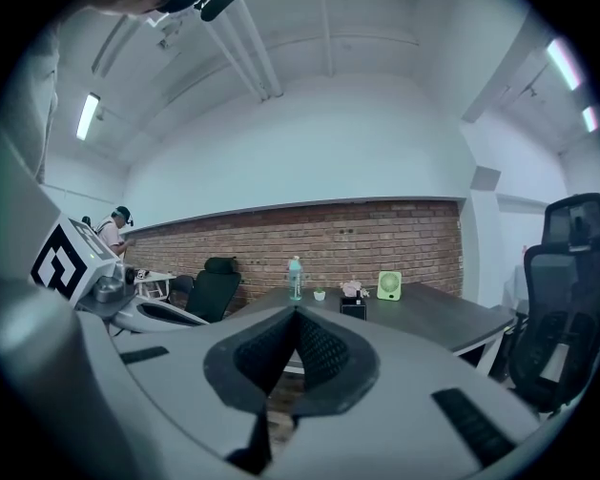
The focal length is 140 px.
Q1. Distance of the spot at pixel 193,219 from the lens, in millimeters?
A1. 1372 mm

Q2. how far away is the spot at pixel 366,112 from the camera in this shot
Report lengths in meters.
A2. 0.999 m

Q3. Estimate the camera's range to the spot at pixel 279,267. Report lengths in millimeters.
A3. 1202 mm

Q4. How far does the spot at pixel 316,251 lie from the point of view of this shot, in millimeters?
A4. 1151 mm

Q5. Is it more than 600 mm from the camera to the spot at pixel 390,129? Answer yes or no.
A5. yes

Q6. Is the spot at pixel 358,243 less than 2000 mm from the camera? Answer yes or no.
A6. yes

